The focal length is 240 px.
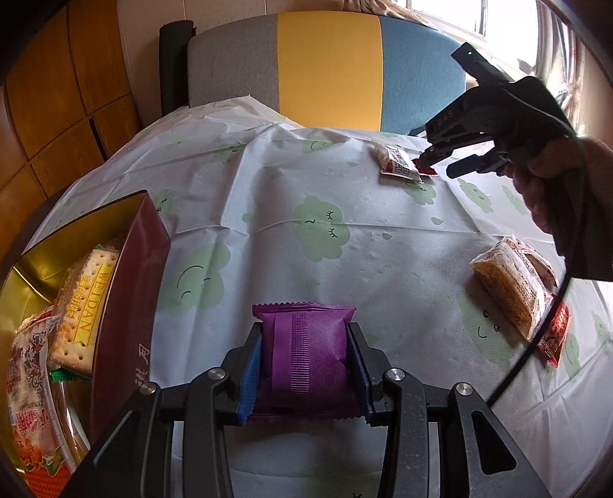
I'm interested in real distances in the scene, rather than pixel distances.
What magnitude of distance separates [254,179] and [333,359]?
0.651 ft

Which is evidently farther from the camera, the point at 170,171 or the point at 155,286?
the point at 170,171

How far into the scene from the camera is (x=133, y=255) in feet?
0.372

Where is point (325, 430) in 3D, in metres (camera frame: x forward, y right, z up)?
(0.094, 0.010, -0.079)

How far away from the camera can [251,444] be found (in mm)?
90

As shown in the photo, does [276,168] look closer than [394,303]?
No

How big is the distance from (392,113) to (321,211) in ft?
2.618

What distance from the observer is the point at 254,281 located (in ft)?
0.507

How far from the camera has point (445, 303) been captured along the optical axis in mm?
138

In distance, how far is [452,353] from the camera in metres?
0.116

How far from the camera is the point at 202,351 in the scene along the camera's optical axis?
0.409 ft

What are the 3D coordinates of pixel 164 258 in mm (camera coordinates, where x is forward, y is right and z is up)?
(156, -106, 7)

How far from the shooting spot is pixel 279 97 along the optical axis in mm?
691

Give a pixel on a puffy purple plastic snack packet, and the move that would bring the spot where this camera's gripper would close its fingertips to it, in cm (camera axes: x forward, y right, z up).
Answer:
[307,345], offset (-3.4, 0.1, 0.2)

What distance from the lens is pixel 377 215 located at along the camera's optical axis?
0.191m

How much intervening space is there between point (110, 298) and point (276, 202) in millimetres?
154

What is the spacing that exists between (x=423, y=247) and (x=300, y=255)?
0.323ft

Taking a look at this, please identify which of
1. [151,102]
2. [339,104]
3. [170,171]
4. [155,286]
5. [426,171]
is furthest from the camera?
[151,102]
